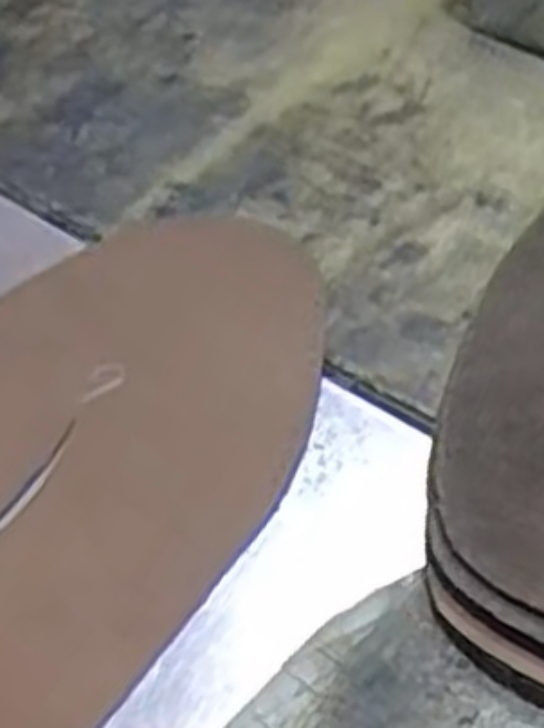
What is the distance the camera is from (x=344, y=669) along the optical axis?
0.31 metres

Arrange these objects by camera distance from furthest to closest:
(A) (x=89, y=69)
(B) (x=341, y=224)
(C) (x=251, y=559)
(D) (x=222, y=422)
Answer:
(A) (x=89, y=69), (B) (x=341, y=224), (D) (x=222, y=422), (C) (x=251, y=559)

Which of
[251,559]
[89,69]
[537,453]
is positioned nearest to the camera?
[537,453]

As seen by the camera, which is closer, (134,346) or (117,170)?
(134,346)

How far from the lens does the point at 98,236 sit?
1.846 ft

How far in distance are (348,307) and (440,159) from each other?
0.11 metres

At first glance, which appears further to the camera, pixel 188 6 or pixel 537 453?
pixel 188 6

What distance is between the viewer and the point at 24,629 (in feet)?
1.37

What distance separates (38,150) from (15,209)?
0.04 m

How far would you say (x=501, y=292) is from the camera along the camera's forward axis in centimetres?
36.4

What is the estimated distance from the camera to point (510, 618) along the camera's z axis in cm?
29.9

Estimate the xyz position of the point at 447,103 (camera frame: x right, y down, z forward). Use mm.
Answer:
(85, -124, 612)

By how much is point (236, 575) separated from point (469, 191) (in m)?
0.23

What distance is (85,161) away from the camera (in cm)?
60.1

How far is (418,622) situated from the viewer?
315 mm

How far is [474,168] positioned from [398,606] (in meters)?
0.30

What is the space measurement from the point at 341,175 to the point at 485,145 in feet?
0.22

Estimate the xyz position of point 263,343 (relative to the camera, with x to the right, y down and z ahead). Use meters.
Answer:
(-0.003, -0.008, 0.494)

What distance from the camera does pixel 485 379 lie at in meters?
0.34

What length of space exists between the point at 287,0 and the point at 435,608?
451mm

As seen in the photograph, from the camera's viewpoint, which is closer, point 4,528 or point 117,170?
point 4,528

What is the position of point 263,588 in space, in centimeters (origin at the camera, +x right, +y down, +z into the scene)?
(-0.3, 7.8, 42.0)

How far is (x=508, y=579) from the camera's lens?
0.30 m
